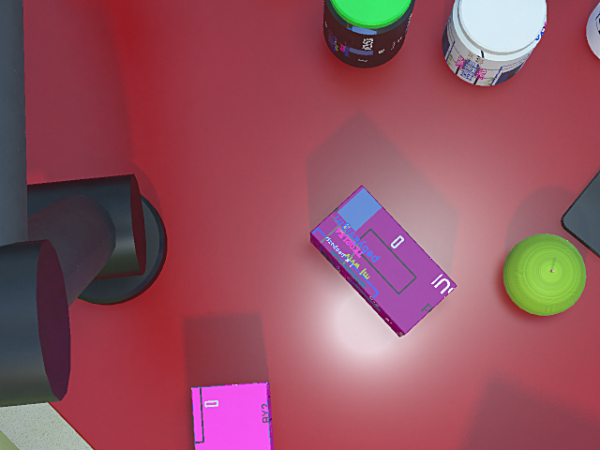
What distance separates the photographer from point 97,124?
1228 millimetres

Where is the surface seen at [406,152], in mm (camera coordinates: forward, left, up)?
(1221, -103, 70)

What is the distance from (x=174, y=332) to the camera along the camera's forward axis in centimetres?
120.3

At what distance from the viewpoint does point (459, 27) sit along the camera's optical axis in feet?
3.696

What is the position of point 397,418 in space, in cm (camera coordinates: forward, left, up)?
(119.1, -9.1, -18.2)

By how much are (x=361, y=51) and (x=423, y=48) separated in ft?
0.314

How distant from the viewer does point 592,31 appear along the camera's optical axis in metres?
1.204

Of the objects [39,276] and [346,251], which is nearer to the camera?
[39,276]

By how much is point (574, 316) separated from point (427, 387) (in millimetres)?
155

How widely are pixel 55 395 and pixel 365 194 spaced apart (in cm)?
52.1

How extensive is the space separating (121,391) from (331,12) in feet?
1.328

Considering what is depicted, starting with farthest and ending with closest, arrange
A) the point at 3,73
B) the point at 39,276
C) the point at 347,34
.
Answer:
the point at 347,34 > the point at 3,73 > the point at 39,276

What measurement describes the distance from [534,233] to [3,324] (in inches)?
26.94

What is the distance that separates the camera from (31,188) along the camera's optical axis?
3.487 feet

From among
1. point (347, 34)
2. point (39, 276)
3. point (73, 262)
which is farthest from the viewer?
point (347, 34)

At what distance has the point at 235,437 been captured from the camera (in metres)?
1.113

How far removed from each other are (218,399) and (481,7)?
41.5 cm

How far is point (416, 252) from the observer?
1132 millimetres

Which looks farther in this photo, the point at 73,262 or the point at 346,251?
the point at 346,251

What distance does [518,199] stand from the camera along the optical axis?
121.5 centimetres

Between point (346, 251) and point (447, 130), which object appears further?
point (447, 130)

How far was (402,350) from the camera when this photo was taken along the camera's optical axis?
1.199 metres

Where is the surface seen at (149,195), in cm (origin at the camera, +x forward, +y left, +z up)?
(121.9, 14.5, 2.8)
